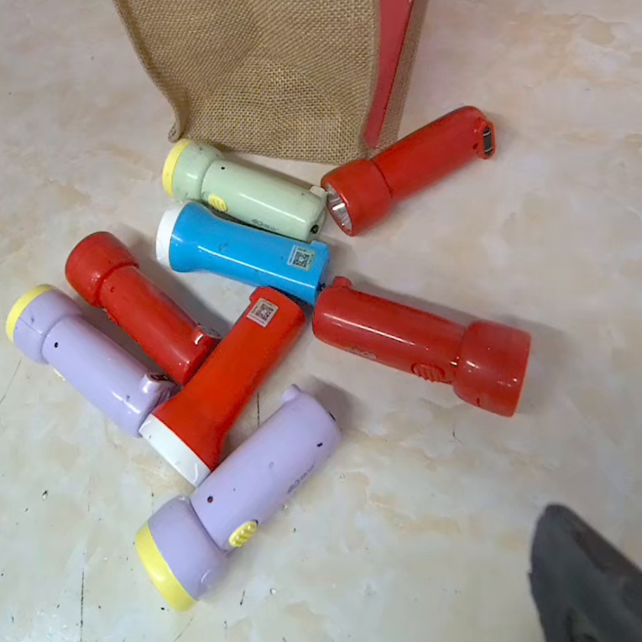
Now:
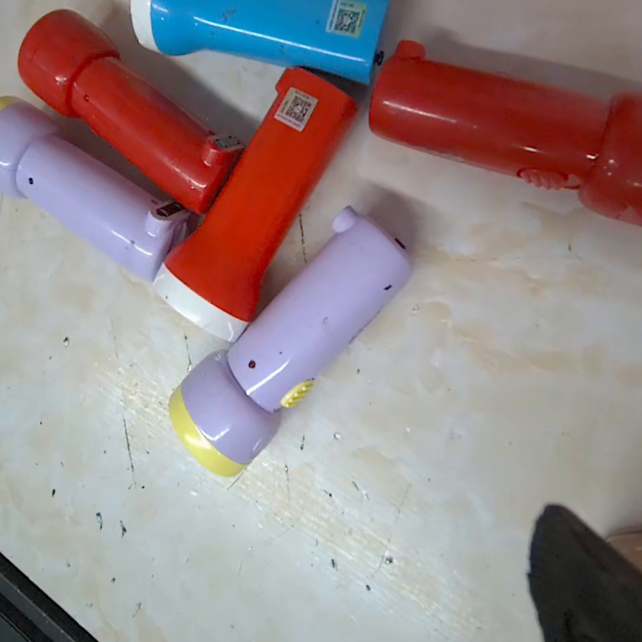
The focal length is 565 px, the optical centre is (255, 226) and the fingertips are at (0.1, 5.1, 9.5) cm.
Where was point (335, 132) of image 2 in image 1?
[288, 332]
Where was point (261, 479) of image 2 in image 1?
[202, 634]
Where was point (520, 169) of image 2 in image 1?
[412, 364]
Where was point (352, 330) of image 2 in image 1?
[291, 479]
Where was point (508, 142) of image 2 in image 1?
[402, 344]
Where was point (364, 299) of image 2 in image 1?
[302, 451]
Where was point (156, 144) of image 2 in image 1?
[158, 326]
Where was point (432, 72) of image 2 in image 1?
[355, 296]
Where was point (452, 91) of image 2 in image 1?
[367, 308]
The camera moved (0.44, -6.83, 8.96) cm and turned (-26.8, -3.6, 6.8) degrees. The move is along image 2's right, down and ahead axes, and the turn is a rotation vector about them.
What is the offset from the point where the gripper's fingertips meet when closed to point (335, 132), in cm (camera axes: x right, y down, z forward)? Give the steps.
Match in image 1: (288, 332)
Lens distortion: small, but non-square pixels can throw off triangulation
Estimated depth: about 25.1 cm
Right of the camera: about 3.5 cm
Down from the camera: about -3.9 cm
From the fingertips = (right, down, depth) - fingertips = (3.5, -3.9, 25.1) - (0.1, 5.1, 9.5) = (3.4, -9.0, 15.6) cm
Would closing now pinch that exact spot? no
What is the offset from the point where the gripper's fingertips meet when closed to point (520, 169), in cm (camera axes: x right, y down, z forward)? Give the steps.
Match in image 1: (412, 364)
Lens distortion: small, but non-square pixels can throw off triangulation
Estimated depth: about 22.4 cm
Right of the camera: about 10.5 cm
Down from the camera: about -2.1 cm
From the fingertips = (right, down, depth) - fingertips = (10.5, -2.1, 22.4) - (0.1, 5.1, 9.5) = (10.4, -7.2, 12.9) cm
Would closing now pinch that exact spot? no
